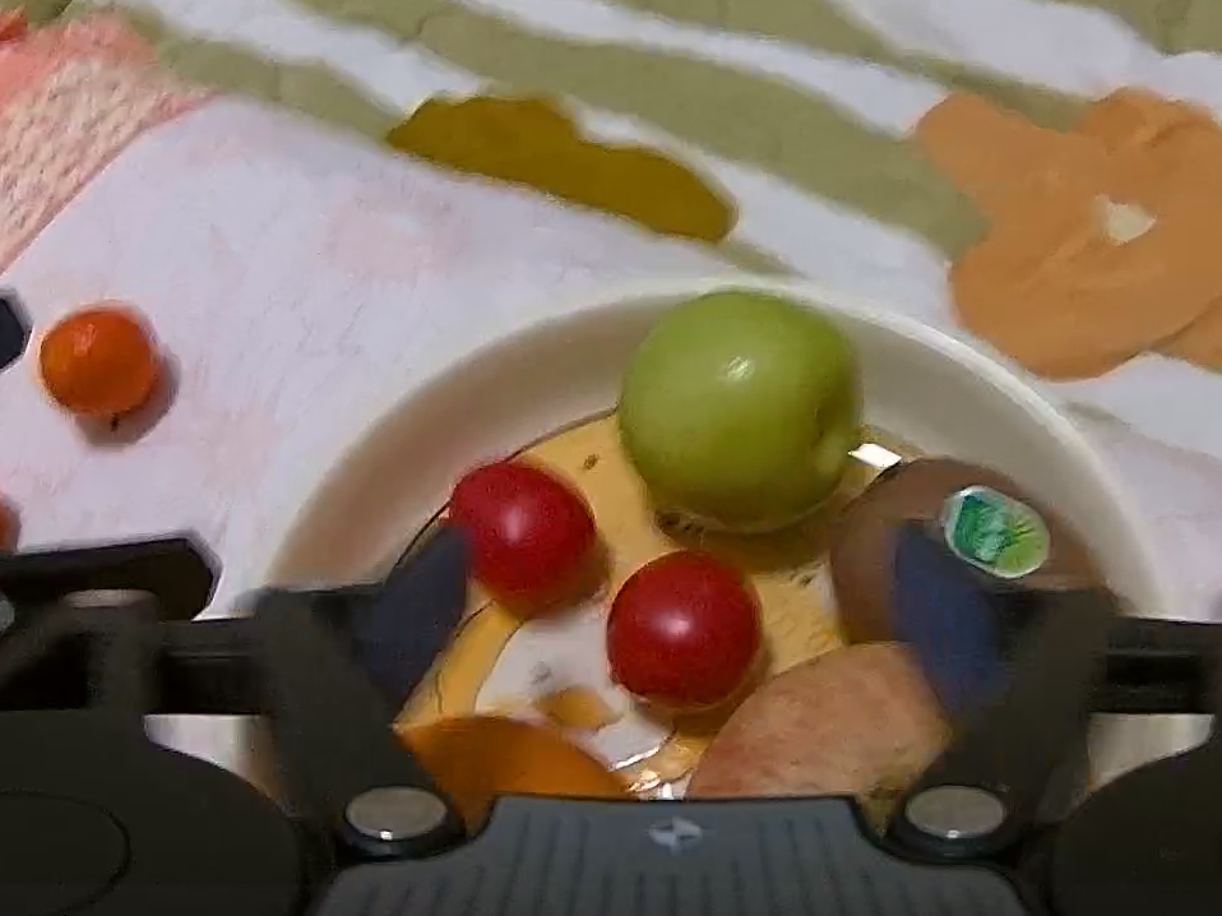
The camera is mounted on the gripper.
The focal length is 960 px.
Input: Reading the picture as a north-up map, is the large tan apple at (x=852, y=721) further south than the green apple at (x=739, y=416)?
A) no
B) yes
Output: B) yes
Input: Which way should I slide the picture under the crop box to centre the large tan apple at (x=852, y=721), right or left?
A) left
B) right
Output: A) left
Input: If a gradient fades the image to black at its bottom edge, which of the green apple at (x=739, y=416) or the large tan apple at (x=852, y=721) would be dimmed more?
A) the green apple
B) the large tan apple
Output: B) the large tan apple
